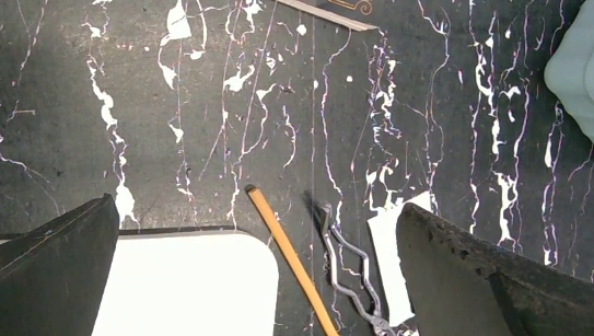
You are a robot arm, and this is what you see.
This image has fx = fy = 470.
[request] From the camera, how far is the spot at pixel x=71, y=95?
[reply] Approximately 24.1 cm.
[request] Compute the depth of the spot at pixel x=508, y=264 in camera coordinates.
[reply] Approximately 9.6 cm.
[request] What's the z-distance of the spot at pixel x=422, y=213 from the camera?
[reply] Approximately 13.2 cm.
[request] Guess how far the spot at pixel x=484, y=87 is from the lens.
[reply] Approximately 38.5 cm.
